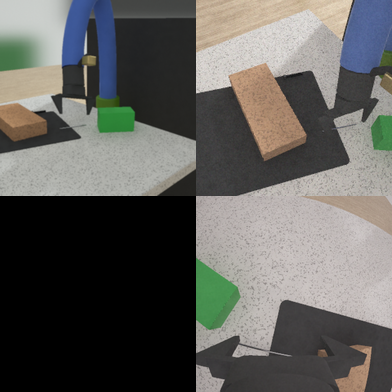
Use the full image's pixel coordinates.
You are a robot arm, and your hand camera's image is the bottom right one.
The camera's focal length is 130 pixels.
**Is the camera closer to the block at pixel column 197, row 288 than to the spot at column 207, row 214? Write 1 for yes and 0 for no.**
1

**Judging from the image, how far is the block at pixel column 197, row 288 from the spot at column 270, row 228? Measure in centimeters. A rough figure will do.**
17

**Tell me the distance from the viewpoint to the spot at column 277, row 334. Measure in centimeters. A rough figure will do.**
18

